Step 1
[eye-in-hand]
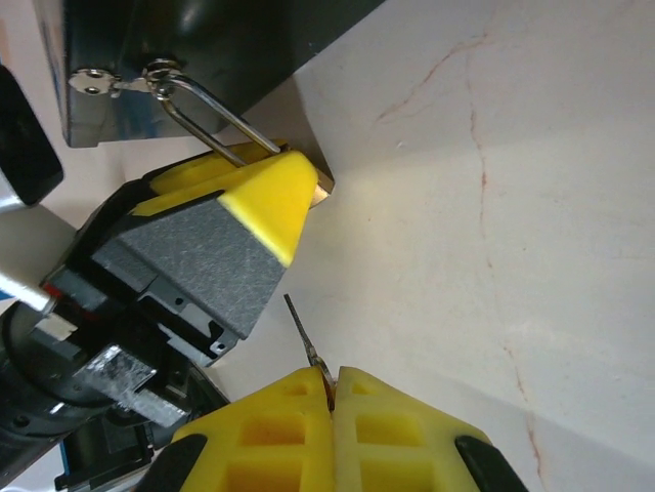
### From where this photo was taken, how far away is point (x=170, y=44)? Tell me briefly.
About 0.12 meters from the camera.

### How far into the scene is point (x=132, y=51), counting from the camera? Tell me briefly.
The depth is 0.12 meters.

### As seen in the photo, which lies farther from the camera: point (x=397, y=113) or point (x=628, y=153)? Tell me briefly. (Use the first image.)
Point (x=397, y=113), by depth.

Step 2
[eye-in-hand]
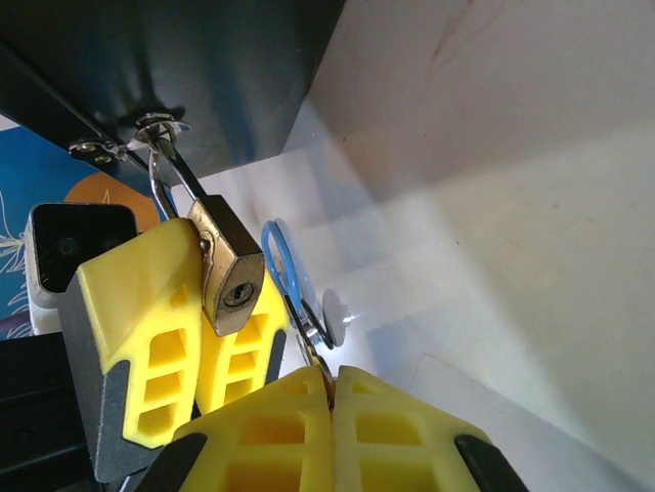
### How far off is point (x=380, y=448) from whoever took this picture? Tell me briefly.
Point (x=380, y=448) sits about 0.06 meters away.

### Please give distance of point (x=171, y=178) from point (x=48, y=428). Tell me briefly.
0.11 meters or so.

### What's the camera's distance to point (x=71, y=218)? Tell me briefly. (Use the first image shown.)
Point (x=71, y=218) sits about 0.66 meters away.

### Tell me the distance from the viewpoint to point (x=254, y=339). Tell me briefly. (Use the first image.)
It's about 0.29 meters away.

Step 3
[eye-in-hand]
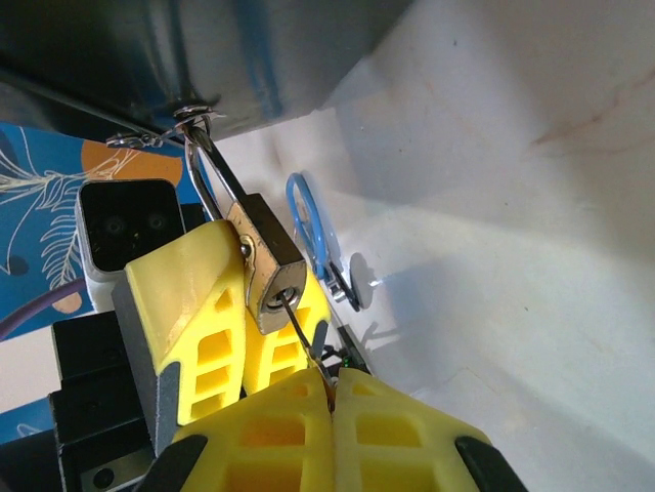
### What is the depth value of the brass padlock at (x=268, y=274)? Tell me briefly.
Maybe 0.10 meters.

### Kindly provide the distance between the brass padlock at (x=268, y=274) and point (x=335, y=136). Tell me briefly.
That's roughly 0.13 meters.

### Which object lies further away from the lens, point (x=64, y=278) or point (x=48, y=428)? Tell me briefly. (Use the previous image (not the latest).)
The more distant is point (x=64, y=278).

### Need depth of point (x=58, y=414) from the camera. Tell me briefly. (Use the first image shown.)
Depth: 0.16 meters.

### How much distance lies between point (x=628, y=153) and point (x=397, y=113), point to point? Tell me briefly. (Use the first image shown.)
Around 0.07 meters.

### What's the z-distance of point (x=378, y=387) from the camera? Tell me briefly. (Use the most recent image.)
It's roughly 0.08 meters from the lens.

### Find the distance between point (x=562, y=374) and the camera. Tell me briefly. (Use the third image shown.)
It's 0.08 meters away.

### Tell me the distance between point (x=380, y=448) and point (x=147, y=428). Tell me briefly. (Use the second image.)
0.08 meters

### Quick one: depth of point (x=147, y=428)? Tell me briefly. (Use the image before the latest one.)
Estimated at 0.11 meters.

